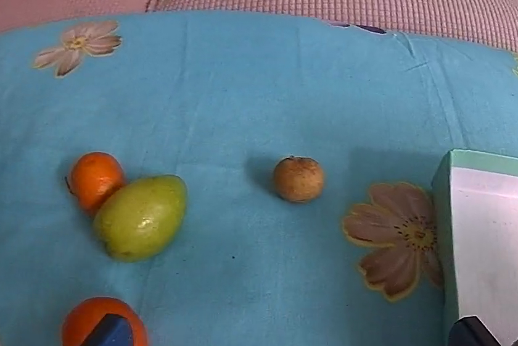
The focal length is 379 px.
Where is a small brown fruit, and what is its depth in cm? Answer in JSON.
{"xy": [297, 177], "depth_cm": 19.0}
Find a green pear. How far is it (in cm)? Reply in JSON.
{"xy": [142, 217], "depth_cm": 16.5}
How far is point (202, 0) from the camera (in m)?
0.359
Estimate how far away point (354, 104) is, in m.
0.246
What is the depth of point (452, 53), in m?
0.290
